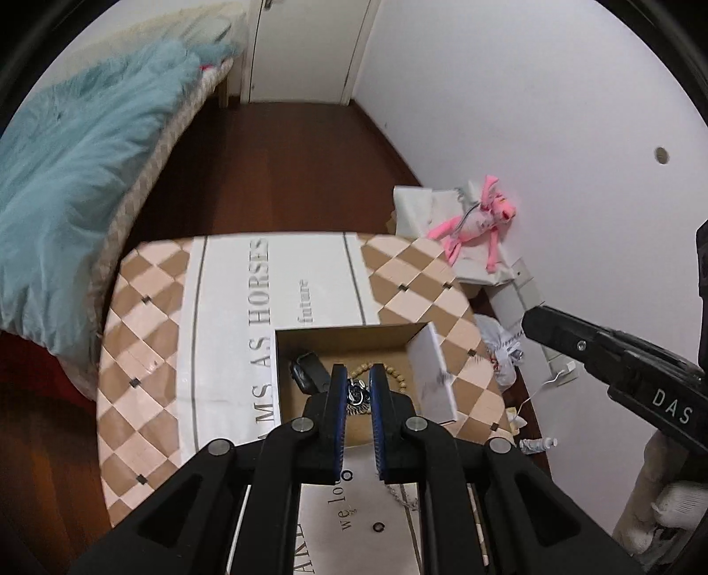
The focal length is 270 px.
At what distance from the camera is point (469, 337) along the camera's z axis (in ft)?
1.287

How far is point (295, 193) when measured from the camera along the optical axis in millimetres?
1140

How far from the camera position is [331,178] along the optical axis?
4.115ft

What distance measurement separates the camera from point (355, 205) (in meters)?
1.191

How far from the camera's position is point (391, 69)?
1262 millimetres

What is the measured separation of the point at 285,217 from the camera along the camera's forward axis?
3.430ft

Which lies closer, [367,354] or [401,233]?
[367,354]

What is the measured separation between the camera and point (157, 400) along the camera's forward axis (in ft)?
0.782

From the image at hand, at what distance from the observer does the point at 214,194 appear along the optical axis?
3.362 feet

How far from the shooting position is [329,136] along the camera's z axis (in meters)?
1.510

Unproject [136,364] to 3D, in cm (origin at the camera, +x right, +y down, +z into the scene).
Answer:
(-27.4, 8.0, 24.9)

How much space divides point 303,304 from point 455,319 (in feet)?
0.758

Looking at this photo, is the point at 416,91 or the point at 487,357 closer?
the point at 487,357

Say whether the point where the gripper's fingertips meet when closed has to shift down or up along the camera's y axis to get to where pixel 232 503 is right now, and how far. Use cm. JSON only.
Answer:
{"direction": "down", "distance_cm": 2.0}

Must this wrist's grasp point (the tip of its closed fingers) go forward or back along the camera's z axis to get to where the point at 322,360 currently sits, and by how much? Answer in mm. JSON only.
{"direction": "forward", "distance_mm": 188}

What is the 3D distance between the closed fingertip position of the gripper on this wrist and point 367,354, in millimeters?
211

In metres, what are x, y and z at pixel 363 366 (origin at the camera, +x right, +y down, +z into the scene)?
(0.008, 0.079, 0.324)

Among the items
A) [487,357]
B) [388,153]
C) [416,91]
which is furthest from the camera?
[388,153]

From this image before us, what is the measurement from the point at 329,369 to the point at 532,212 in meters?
0.798

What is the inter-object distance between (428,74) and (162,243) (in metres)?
1.398

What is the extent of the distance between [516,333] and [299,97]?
2285mm

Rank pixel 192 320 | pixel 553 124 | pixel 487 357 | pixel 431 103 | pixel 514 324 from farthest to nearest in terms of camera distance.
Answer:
pixel 431 103 > pixel 514 324 > pixel 553 124 > pixel 487 357 > pixel 192 320

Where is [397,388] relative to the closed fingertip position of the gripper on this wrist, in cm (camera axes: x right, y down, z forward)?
(5.1, 7.4, 19.2)

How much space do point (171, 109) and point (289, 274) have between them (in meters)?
0.680

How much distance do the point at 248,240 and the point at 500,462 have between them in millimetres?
411

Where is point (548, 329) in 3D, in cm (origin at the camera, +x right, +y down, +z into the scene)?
(9.8, 1.5, 11.4)

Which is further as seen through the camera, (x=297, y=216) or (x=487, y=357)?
(x=297, y=216)
